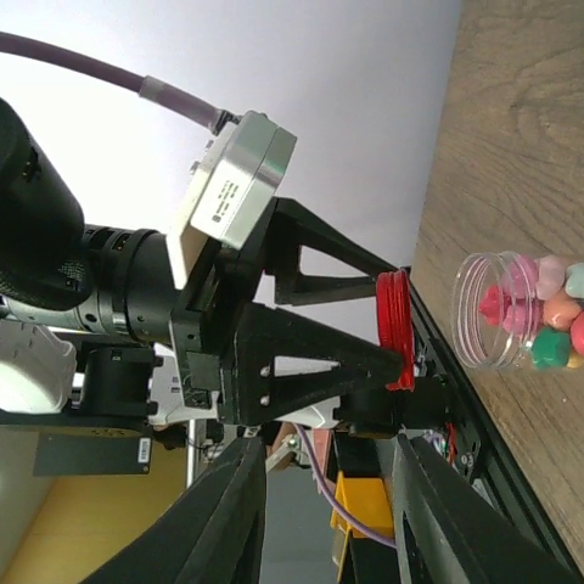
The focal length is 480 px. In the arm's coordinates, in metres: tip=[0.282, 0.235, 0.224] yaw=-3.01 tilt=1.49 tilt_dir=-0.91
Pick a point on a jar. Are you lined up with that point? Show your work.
Jar: pixel (538, 313)
Going straight down, the gripper lands: right of the image
Gap right in the image ≈ -0.082 m
Gap up in the image ≈ 0.097 m
Image right, in the arm's axes = (cos(yaw), sin(yaw)) = (cos(-3.01), sin(-3.01)) = (-0.991, -0.131)
Image up, in the arm's axes = (-sin(yaw), cos(yaw)) = (0.131, -0.991)
Move = gap right × image right + gap up × image up = -0.082 × (-0.991, -0.131) + 0.097 × (0.131, -0.991) = (0.094, -0.085) m
New position = tip + move = (0.282, 0.235) + (0.094, -0.085) = (0.376, 0.150) m
Distance to move = √(0.094² + (-0.085)²) = 0.127 m
Lined up (within 0.02 m)? 0.127 ≥ 0.02, so no
